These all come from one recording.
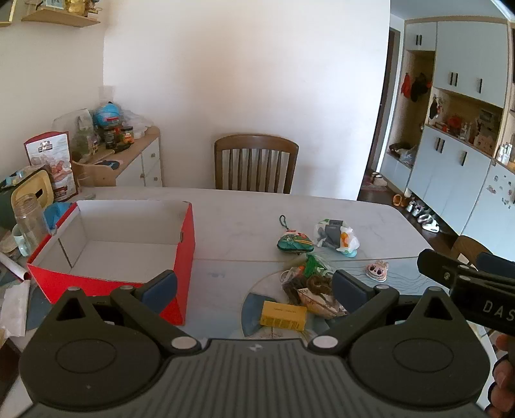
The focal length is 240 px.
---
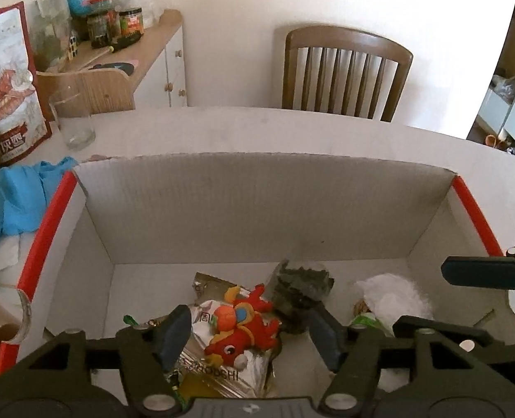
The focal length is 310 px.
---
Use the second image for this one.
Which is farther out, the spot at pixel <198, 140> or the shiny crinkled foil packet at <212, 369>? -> The spot at pixel <198, 140>
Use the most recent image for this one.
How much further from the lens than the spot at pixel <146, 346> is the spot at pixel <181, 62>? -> Around 0.794 m
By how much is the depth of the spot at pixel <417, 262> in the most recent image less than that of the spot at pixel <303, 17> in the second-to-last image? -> 0.671 m
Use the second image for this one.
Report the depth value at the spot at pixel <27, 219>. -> Around 0.250 m
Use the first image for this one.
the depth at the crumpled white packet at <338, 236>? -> Around 0.495 m
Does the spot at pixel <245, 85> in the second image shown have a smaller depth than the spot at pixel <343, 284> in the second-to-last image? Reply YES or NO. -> NO
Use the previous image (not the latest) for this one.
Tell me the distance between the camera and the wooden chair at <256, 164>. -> Around 1.293 m
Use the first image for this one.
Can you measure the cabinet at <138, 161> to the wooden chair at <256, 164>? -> Around 0.622 m
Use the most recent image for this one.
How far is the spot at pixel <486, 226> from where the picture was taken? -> Around 0.162 m
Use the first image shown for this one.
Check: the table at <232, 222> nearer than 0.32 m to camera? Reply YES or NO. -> NO
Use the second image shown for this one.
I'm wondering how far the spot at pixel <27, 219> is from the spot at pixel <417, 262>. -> Around 0.376 m
